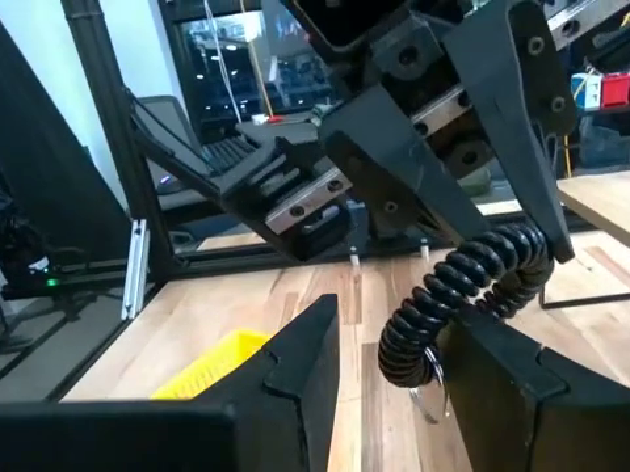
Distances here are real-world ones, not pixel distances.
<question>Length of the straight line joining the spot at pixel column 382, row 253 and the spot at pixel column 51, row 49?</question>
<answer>Estimated: 127.9 inches.</answer>
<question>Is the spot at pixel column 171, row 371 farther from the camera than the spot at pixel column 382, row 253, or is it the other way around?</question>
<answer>My answer is the spot at pixel column 382, row 253.</answer>
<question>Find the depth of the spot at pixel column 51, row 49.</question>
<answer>Somewhere near 118.5 inches.</answer>
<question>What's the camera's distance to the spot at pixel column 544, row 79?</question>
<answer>That's 5.3 inches.</answer>
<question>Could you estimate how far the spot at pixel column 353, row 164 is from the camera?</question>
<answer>Approximately 5.9 inches.</answer>
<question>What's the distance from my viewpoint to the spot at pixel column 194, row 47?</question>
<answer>Maybe 144.9 inches.</answer>
